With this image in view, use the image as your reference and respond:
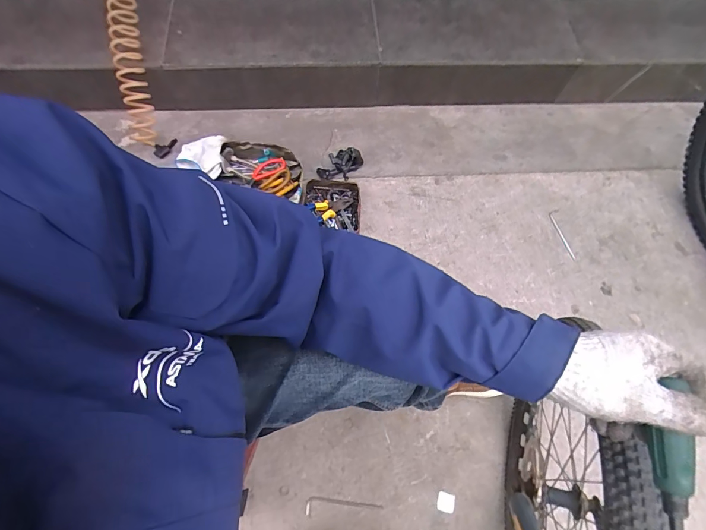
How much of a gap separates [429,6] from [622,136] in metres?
0.687

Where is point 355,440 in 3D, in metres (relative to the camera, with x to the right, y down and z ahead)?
(0.005, 0.396, 0.830)

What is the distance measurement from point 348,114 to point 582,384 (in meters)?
1.044

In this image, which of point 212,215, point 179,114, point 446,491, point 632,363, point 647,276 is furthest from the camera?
point 179,114

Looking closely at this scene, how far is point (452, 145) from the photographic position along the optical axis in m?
1.096

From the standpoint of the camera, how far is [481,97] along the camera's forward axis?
1.120 metres

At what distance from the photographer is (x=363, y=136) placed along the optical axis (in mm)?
1130

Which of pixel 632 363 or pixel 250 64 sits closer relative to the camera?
pixel 632 363

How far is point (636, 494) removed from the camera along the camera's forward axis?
341mm

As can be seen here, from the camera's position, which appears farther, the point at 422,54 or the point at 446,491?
the point at 422,54

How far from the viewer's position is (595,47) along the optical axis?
3.318 ft

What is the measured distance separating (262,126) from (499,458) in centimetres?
113.6

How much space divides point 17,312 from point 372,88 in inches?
42.06

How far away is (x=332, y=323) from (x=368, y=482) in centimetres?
63.4

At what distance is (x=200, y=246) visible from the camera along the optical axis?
0.805 ft

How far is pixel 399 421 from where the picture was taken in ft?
2.772

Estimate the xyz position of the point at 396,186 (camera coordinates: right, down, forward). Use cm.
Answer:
(12.5, -22.3, 104.9)

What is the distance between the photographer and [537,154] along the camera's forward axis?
106.1 centimetres

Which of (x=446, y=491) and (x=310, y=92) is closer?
(x=446, y=491)

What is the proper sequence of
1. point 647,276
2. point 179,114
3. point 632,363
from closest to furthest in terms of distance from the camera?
1. point 632,363
2. point 647,276
3. point 179,114

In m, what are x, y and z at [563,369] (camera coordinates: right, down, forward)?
(0.172, 0.086, 0.300)

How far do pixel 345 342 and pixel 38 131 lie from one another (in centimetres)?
26.0

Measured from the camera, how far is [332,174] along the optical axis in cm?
105.4
